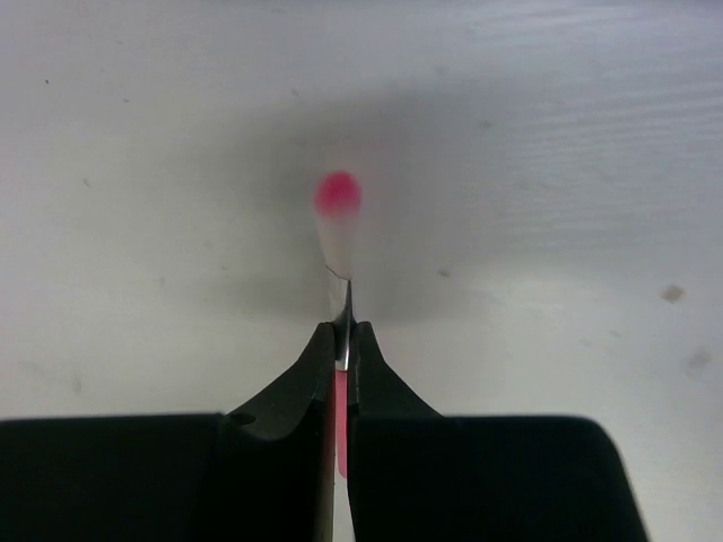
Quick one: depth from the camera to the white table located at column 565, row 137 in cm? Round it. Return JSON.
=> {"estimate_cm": 13}
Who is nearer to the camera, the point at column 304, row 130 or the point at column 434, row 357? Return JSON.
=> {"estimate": "point at column 304, row 130"}
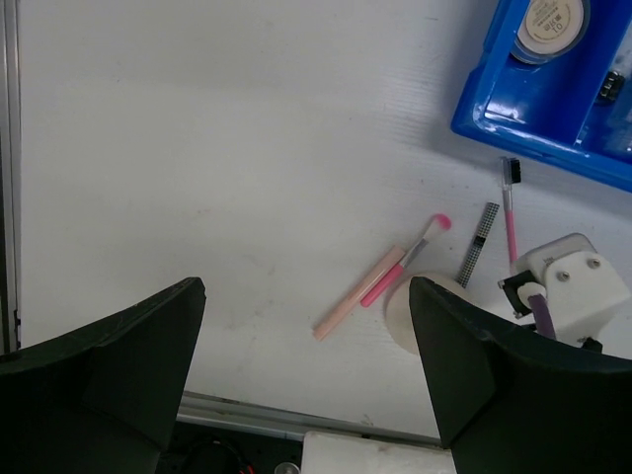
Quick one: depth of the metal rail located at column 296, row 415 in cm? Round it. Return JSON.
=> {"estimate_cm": 44}
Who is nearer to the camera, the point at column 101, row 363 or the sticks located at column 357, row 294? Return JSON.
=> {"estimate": "point at column 101, row 363"}
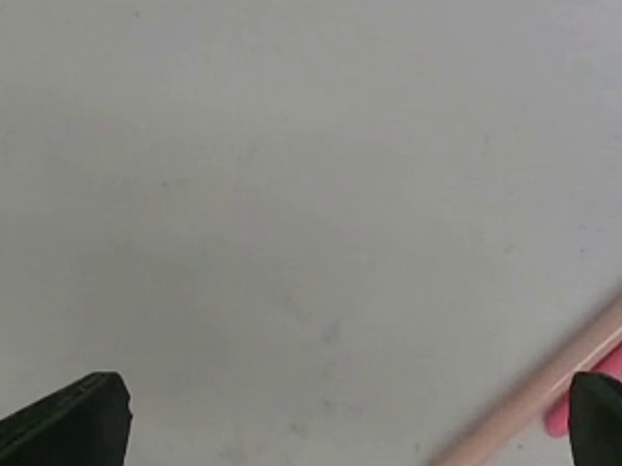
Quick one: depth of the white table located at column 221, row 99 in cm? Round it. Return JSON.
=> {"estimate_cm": 35}
